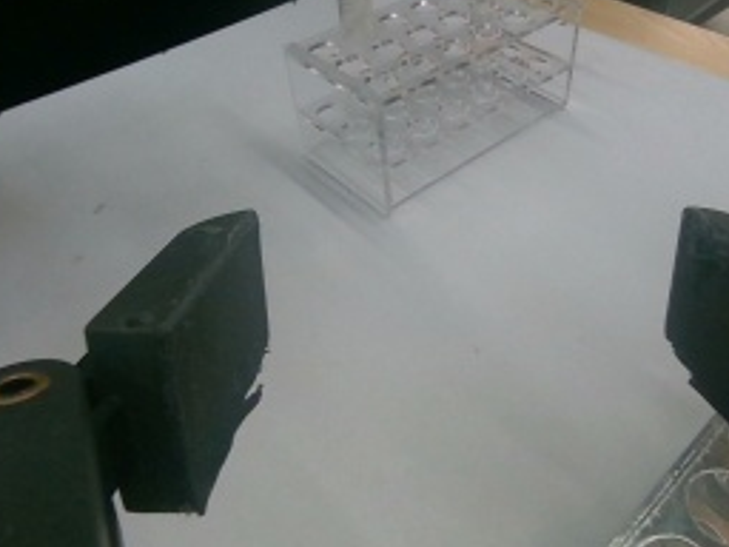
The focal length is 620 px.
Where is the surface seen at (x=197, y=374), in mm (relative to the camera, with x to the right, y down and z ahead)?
(-20, 12, 78)

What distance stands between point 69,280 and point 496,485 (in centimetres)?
23.5

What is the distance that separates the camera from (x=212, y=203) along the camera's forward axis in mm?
362

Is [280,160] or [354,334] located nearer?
[354,334]

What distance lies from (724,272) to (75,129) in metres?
0.432

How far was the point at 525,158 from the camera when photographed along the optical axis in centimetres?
36.0

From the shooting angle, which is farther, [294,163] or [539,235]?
[294,163]

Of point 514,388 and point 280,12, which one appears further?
point 280,12

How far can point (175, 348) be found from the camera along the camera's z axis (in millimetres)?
72

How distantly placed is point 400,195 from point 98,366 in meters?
0.281

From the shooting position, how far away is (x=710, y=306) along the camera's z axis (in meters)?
0.089

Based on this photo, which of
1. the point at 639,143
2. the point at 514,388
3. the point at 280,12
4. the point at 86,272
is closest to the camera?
the point at 514,388

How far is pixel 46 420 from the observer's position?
0.064m

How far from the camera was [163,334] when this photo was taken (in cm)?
7.0

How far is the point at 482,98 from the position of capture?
0.385 meters

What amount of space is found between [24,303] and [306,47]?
0.635 feet

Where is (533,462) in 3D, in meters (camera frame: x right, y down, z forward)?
(0.065, 0.072, 0.233)

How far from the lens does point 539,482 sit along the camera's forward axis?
0.748 feet

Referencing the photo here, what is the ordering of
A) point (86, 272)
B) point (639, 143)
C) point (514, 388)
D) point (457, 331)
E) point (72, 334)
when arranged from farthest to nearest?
point (639, 143)
point (86, 272)
point (72, 334)
point (457, 331)
point (514, 388)

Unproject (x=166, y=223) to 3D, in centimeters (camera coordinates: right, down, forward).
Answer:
(-10.8, -2.8, 35.4)

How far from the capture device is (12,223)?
367 millimetres

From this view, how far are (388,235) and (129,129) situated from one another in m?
0.207

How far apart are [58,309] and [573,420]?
9.74 inches
